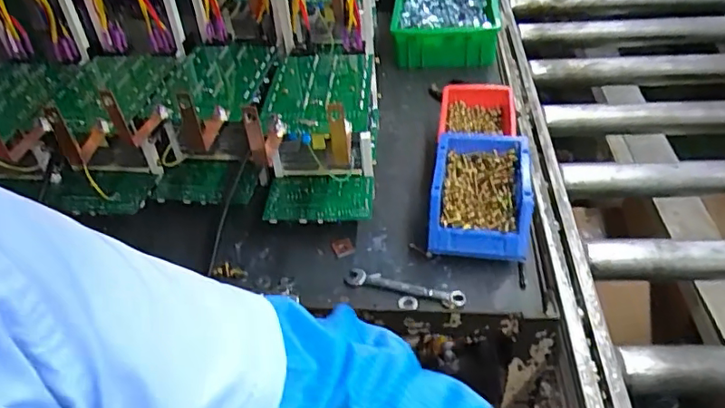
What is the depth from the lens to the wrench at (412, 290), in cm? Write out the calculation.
Edges: (345, 275), (466, 302)
Actual span parallel to the image plane ≈ 13.2 cm
Span in pixels = sqrt((466 - 345)^2 + (302 - 275)^2) = 124 px
Focal length ≈ 570 px
Distance = focal length * actual span / span in pixels = 570 * 13.2 / 124 = 60.7 cm
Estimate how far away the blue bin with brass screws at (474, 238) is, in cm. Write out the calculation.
Edges: (480, 133), (480, 258)
Actual span parallel to the image plane ≈ 14.5 cm
Span in pixels = 258 - 133 = 125 px
Distance = focal length * actual span / span in pixels = 570 * 14.5 / 125 = 66.1 cm
